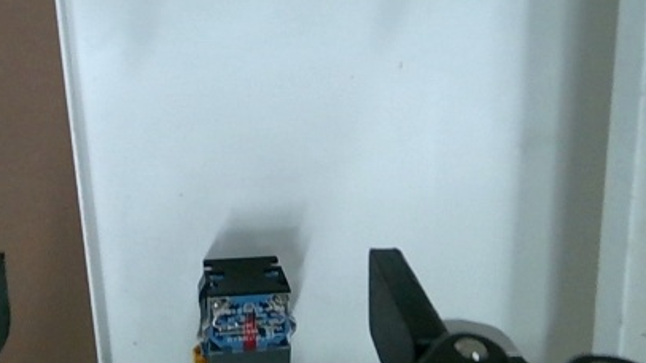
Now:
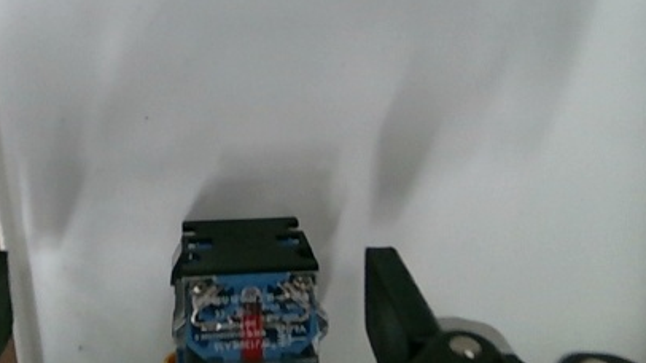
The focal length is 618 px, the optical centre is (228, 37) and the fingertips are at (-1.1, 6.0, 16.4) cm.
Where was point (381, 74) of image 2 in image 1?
[331, 164]
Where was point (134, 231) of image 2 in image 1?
[172, 267]
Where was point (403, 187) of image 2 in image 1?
[345, 236]
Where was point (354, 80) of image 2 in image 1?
[313, 169]
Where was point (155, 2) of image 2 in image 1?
[188, 123]
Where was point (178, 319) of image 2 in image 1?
[204, 323]
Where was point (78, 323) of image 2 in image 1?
[134, 327]
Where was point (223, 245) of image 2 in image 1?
[231, 277]
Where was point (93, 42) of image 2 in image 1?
[149, 149]
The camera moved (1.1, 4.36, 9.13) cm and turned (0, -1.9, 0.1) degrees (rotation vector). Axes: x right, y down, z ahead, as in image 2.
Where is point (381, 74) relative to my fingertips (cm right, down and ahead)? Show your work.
Same point in image 1: (331, 164)
Lens distortion: small
With the camera's turn undone = (331, 164) rotated by (0, 1.9, -0.1) degrees = (352, 165)
Disparity in y = 165 − 74 = 91 px
Pixels from centre = 165 − 37 = 128 px
Depth = (focal length × move down − pixels from centre × move ahead) ÷ disparity = (618 × 4.36 − 128 × 9.13) ÷ 91 = (2694.48 − 1168.64) ÷ 91 = 1525.84 ÷ 91 = 16.8 cm
Right of the camera = (x − centre x) × depth ÷ focal length = (381 − 228) × 16.8 ÷ 618 = 4.2 cm
Down from the camera = (y − centre y) × depth ÷ focal length = (74 − 37) × 16.8 ÷ 618 = 1.0 cm
From the fingertips = (right, down, depth) − fingertips = (4.2, 1.0, 16.8) − (-1.1, 6.0, 16.4) = (5.3, -5.0, 0.4) cm
Would closing now pinch that exact spot? no
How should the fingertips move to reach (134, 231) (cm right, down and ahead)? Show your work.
Same point in image 1: (172, 267)
Lens distortion: small
With the camera's turn undone = (172, 267) rotated by (0, 1.9, -0.1) degrees = (193, 267)
Disparity in x = 193 − 134 = 59 px
Pixels from centre = 193 − 228 = -35 px
Depth = (focal length × move right − pixels from centre × move ahead) ÷ disparity = (618 × 1.1 − (-35) × 9.13) ÷ 59 = (679.8 − (-319.55)) ÷ 59 = 999.35 ÷ 59 = 16.9 cm
Right of the camera = (x − centre x) × depth ÷ focal length = (134 − 228) × 16.9 ÷ 618 = -2.6 cm
Down from the camera = (y − centre y) × depth ÷ focal length = (231 − 37) × 16.9 ÷ 618 = 5.3 cm
From the fingertips = (right, down, depth) − fingertips = (-2.6, 5.3, 16.9) − (-1.1, 6.0, 16.4) = (-1.5, -0.7, 0.5) cm
Would closing now pinch that exact spot? maybe
